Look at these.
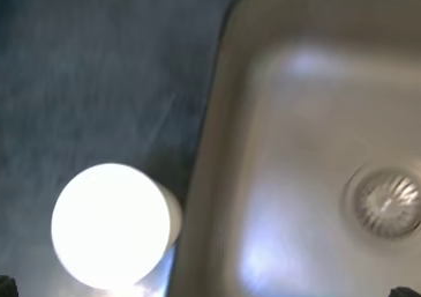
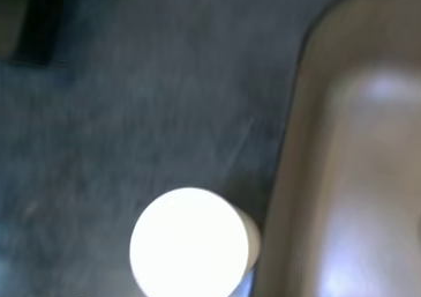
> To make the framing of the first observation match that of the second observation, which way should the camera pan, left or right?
left
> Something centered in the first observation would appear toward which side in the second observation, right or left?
right
